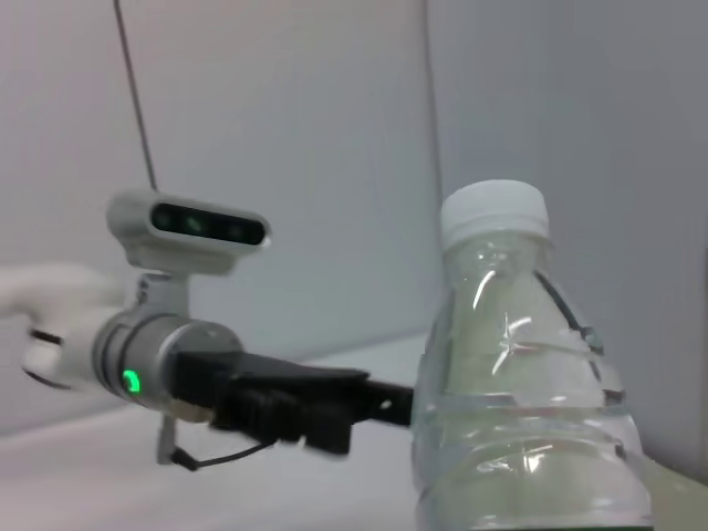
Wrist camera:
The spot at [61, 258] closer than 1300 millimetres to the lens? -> yes
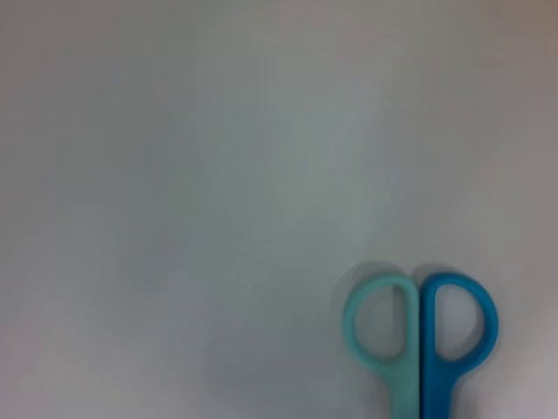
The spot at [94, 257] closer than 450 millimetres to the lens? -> yes
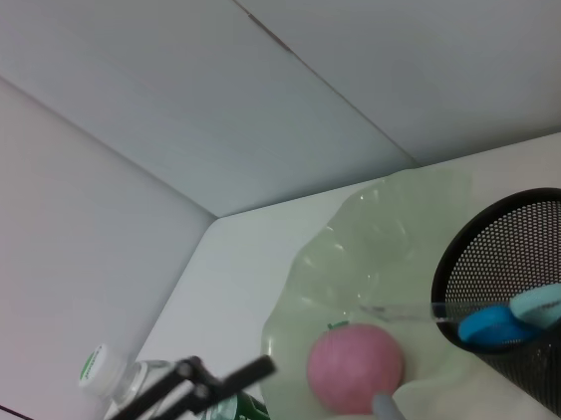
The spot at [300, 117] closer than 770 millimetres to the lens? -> yes
